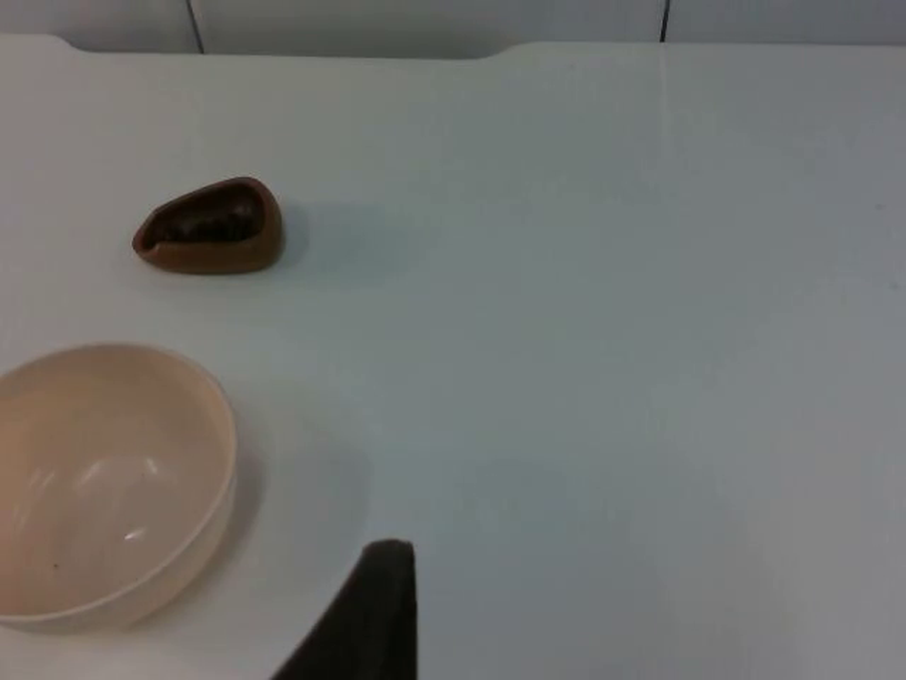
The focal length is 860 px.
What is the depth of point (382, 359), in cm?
51.1
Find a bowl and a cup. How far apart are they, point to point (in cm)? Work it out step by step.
Bowl: pixel (106, 482), depth ~ 46.1 cm
Cup: pixel (210, 228), depth ~ 56.8 cm
Gap in the image plane ~ 15.4 cm
Depth gap = 56.8 - 46.1 = 10.7 cm
Total distance = sqrt(gap in the image plane**2 + depth gap**2) = sqrt(15.4**2 + 10.7**2) = 18.8 cm
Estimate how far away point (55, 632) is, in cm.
36.5
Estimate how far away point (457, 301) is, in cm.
54.0
